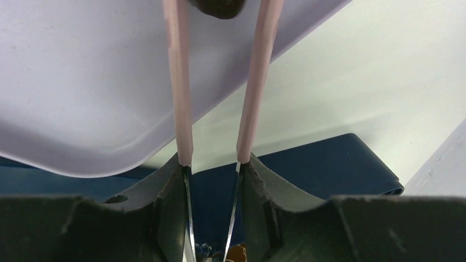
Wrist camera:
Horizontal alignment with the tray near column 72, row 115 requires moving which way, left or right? left
